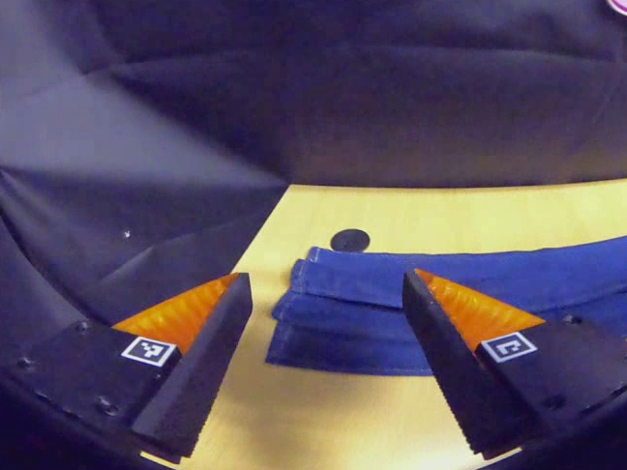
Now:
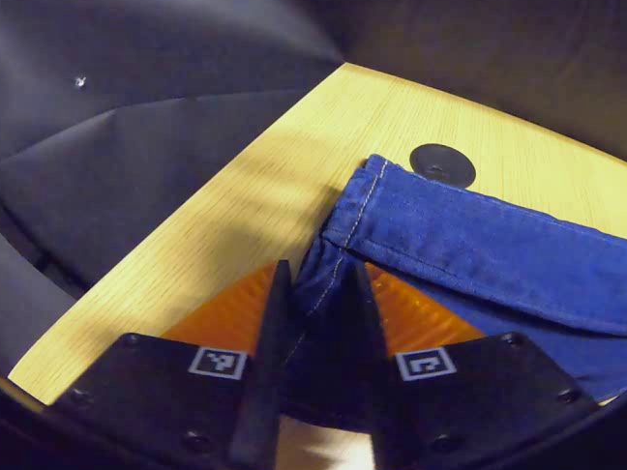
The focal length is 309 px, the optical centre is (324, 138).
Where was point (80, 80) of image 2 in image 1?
[127, 233]
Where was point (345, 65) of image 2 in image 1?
[291, 186]
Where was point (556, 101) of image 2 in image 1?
[429, 171]
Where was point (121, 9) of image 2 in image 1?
[136, 184]
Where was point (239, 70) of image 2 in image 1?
[224, 206]
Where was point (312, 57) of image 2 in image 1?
[267, 188]
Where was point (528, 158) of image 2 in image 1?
[420, 215]
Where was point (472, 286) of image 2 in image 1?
[367, 301]
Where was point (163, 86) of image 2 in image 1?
[180, 226]
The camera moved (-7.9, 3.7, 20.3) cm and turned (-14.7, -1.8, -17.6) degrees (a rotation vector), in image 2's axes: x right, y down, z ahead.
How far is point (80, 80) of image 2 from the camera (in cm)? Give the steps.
In image 1: (127, 233)
Lens distortion: too large to triangulate
Estimated depth ≈ 29.1 cm
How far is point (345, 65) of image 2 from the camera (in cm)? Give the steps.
In image 1: (291, 186)
Lens distortion: too large to triangulate
Estimated depth ≈ 39.0 cm
